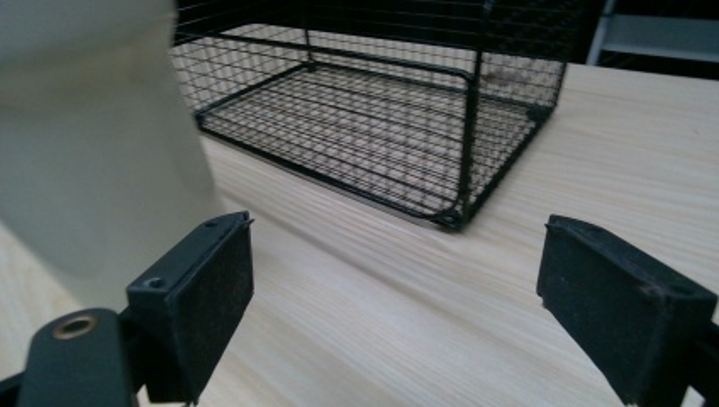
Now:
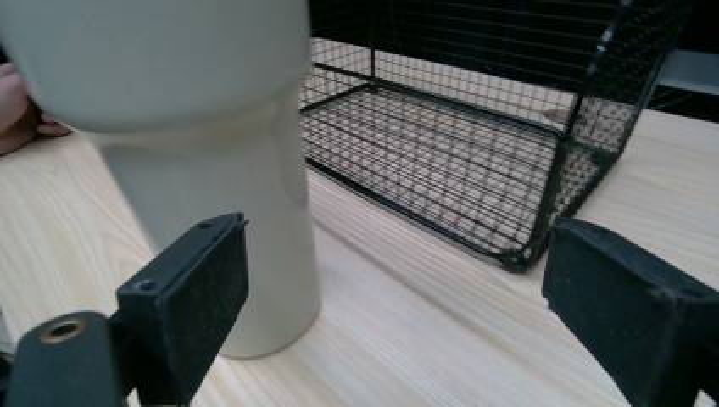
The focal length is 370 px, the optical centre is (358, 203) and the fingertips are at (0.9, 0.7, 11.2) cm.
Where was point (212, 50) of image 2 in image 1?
out of view
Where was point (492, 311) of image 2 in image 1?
[428, 273]
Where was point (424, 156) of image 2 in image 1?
[353, 125]
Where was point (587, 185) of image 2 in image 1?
[523, 140]
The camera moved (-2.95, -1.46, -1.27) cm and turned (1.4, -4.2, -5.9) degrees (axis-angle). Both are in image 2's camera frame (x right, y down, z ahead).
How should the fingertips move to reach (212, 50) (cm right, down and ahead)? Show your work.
Match in image 1: out of view, so can't triangulate
Depth ≈ 10.6 cm
Right of the camera = (x - centre x) * depth / focal length = (212 - 358) * 10.6 / 370 = -4.2 cm
Down from the camera = (y - centre y) * depth / focal length = (50 - 203) * 10.6 / 370 = -4.4 cm
From the fingertips = (right, down, depth) - fingertips = (-4.2, -4.4, 10.6) - (0.9, 0.7, 11.2) = (-5.1, -5.1, -0.6) cm
Would the fingertips close on that exact spot? no
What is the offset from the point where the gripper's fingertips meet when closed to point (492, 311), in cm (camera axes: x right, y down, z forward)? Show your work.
Match in image 1: (428, 273)
Lens distortion: small
Corrected for the turn = (428, 273) rotated by (-1.4, 4.2, 5.9) degrees = (449, 292)
Parallax in x = 449 - 492 = -43 px
Pixels from centre = 449 - 358 = 91 px
Depth = (focal length * move right - pixels from centre * move ahead) / parallax = (370 * (-2.95) - 91 * (-1.27)) / (-43) = (-1091.5 - (-115.57)) / (-43) = -975.93 / (-43) = 22.7 cm
Right of the camera = (x - centre x) * depth / focal length = (492 - 358) * 22.7 / 370 = 8.2 cm
Down from the camera = (y - centre y) * depth / focal length = (311 - 203) * 22.7 / 370 = 6.6 cm
From the fingertips = (right, down, depth) - fingertips = (8.2, 6.6, 22.7) - (0.9, 0.7, 11.2) = (7.3, 5.9, 11.5) cm
Would the fingertips close on that exact spot? no
